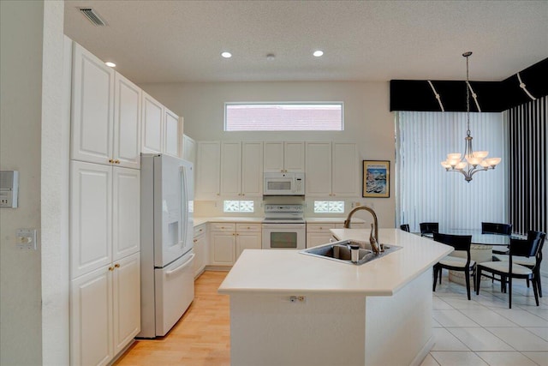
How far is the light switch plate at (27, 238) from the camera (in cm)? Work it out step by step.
Opposite edges: (26, 228), (26, 249)
Real size ≈ 11.3 cm
Size in pixels = 249 − 228 = 21 px
Focal length ≈ 250 px
Distance = focal length × real size ÷ size in pixels = 250 × 11.3 ÷ 21 = 134.5 cm
